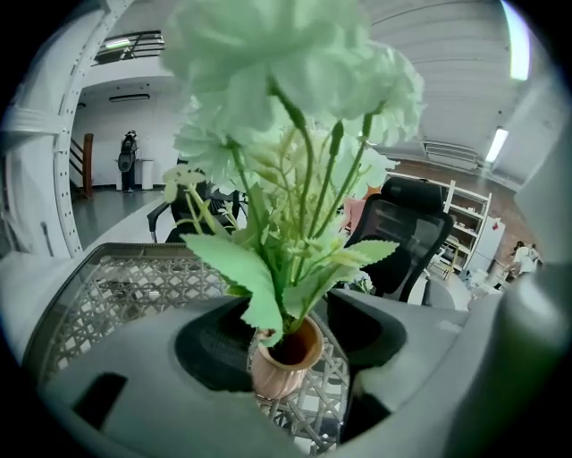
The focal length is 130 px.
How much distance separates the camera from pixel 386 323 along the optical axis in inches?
2.00

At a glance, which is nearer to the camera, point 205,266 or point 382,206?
point 205,266

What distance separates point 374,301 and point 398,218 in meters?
0.78

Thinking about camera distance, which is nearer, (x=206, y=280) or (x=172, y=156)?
(x=206, y=280)

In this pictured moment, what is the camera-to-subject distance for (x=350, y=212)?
2119 mm

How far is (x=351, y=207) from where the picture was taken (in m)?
2.10

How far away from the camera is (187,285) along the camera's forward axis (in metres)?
0.24

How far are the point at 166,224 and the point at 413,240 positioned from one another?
2610 mm

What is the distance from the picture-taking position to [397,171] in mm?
3366

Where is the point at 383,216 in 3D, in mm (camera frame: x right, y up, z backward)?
(555, 61, -700)

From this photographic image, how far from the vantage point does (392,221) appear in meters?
0.65

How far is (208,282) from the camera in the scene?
268 millimetres

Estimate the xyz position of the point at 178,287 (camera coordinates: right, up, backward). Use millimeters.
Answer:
(-235, -128, -225)

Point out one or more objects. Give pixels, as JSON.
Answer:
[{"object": "vase", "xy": [283, 366]}]

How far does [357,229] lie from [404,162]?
444.7 cm

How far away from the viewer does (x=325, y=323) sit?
0.750 ft

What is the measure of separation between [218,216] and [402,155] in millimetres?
5149
